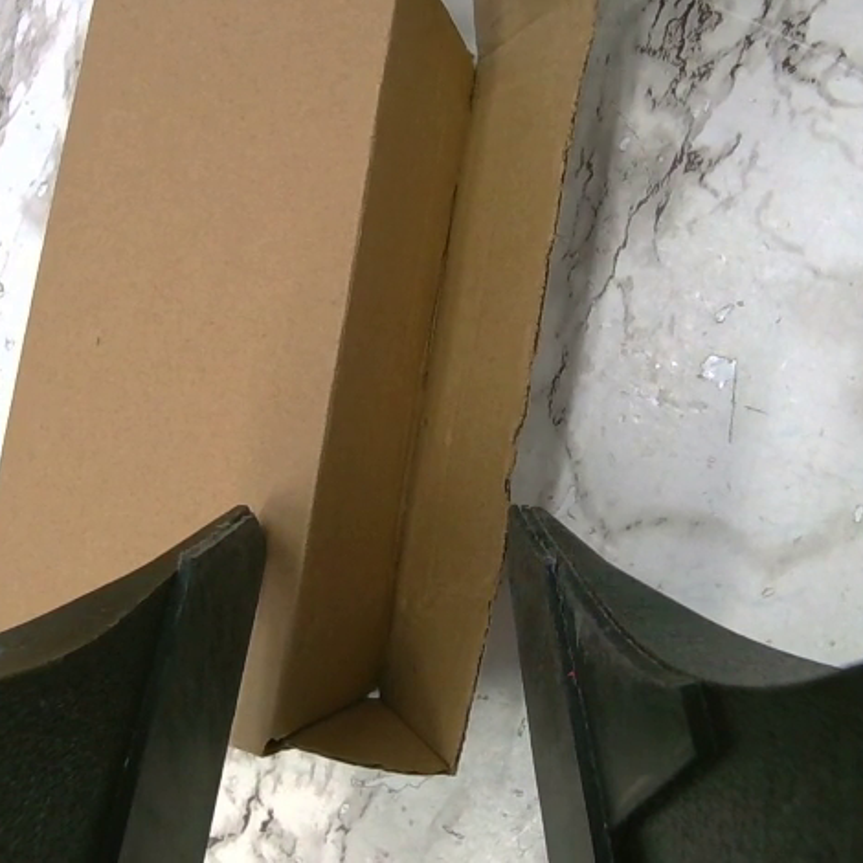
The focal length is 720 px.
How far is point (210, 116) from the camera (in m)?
0.171
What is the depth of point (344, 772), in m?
0.191
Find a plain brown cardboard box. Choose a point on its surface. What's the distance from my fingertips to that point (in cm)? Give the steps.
Where the fingertips would meet: pixel (384, 521), depth ≈ 14.9 cm
Plain brown cardboard box: pixel (256, 335), depth ≈ 15.8 cm
Ahead = object depth - fingertip depth = 15.8 - 14.9 = 0.9 cm
Right of the fingertips ≈ -2.9 cm
Down from the fingertips ≈ -4.0 cm
Straight-line distance = √(ahead² + right² + down²) = √(0.9² + (-2.9)² + (-4.0)²) = 5.0 cm
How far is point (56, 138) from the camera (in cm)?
27.1
